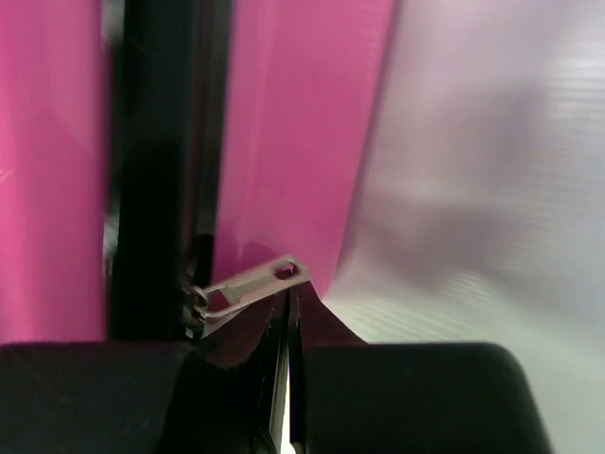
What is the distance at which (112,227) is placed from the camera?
113mm

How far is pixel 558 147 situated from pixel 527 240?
0.112 feet

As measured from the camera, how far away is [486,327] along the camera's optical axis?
152mm

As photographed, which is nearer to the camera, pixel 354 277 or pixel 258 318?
pixel 258 318

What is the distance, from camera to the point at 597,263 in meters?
0.122

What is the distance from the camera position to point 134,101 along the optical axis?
0.104m

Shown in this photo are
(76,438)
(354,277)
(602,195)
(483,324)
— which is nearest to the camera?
(76,438)

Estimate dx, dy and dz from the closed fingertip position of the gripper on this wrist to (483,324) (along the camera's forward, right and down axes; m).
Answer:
(0.003, 0.079, 0.020)

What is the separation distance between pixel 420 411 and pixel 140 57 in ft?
0.358

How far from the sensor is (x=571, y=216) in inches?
4.91

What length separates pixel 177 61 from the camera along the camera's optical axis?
0.102m

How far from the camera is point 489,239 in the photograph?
0.473 feet

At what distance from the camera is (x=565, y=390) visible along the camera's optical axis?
135mm

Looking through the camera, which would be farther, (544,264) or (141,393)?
(544,264)

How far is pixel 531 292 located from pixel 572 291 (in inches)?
0.50

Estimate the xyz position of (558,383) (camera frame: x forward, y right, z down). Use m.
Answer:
(0.136, 0.095, 0.057)

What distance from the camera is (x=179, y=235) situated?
117mm

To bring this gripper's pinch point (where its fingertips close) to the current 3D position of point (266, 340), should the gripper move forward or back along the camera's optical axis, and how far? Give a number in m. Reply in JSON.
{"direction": "back", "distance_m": 0.070}

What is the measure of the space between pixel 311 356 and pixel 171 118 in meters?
0.094

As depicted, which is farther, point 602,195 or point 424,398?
point 602,195

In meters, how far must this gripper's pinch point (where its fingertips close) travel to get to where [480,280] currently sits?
0.077

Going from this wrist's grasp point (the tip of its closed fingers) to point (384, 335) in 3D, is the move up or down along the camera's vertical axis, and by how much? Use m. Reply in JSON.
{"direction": "down", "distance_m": 0.033}

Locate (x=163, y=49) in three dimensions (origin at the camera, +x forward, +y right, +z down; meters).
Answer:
(0.101, -0.039, -0.050)

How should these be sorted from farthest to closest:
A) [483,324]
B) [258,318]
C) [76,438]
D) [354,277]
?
[354,277]
[483,324]
[258,318]
[76,438]

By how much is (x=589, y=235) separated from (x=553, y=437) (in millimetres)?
79

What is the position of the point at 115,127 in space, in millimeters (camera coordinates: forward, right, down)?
(106, -54, -30)
